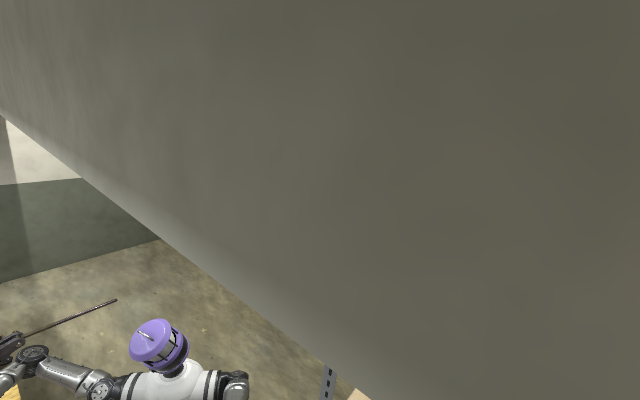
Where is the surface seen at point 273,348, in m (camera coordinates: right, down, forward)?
(-0.464, 1.482, 2.687)

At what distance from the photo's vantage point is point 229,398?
3.349ft

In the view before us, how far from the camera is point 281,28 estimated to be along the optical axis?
0.175 m

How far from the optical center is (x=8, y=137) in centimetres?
284.4

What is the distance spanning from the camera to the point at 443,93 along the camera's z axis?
0.125m

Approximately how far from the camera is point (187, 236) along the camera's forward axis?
0.312 meters

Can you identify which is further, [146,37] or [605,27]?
[146,37]

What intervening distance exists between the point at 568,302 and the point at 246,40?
23.8 centimetres

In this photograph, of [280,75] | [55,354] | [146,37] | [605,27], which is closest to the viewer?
[605,27]

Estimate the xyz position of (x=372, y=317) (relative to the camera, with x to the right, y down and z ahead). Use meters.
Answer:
(0.034, 0.075, 0.173)

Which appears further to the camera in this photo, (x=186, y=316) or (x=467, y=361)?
(x=186, y=316)

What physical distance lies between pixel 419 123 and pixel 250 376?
2.841m

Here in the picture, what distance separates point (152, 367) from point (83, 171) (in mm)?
822

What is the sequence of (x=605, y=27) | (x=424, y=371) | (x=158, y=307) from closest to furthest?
(x=605, y=27), (x=424, y=371), (x=158, y=307)

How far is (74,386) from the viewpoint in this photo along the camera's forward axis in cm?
107.2

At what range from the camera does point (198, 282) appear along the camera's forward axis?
138.20 inches

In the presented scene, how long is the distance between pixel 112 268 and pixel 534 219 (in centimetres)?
457.9

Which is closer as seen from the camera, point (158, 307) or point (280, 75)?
point (280, 75)

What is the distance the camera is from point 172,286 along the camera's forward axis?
133.11 inches

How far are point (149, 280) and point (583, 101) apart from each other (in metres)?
4.178

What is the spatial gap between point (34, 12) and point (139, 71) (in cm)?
49.4

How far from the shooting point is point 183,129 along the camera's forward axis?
273 mm

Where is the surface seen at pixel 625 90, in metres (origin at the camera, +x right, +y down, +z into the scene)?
(0.104, -0.037, 0.091)
